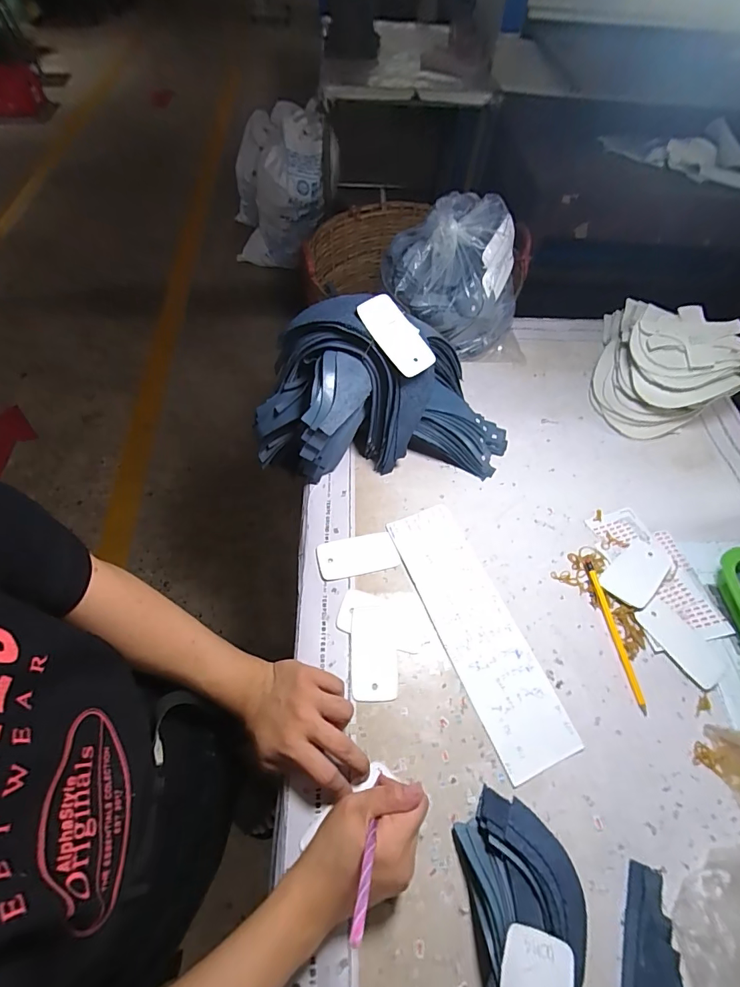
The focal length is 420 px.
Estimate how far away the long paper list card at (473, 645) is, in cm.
51.6
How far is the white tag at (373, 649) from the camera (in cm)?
49.1
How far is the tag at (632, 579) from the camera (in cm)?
55.8
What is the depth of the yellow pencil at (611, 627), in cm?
51.3
